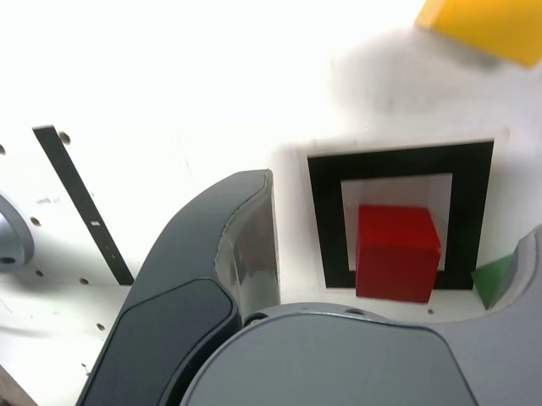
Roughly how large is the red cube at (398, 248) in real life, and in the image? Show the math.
True size ≈ 5.4 cm
Edge pixels: (395, 299), (401, 206)
Apparent size = √((401 − 395)² + (299 − 206)²) = 93 px
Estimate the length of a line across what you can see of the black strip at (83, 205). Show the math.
True size ≈ 14.8 cm
Edge pixels: (42, 127), (125, 284)
Apparent size = √((125 − 42)² + (284 − 127)²) = 178 px
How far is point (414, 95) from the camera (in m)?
0.167
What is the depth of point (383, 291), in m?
0.185
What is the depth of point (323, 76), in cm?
17.2
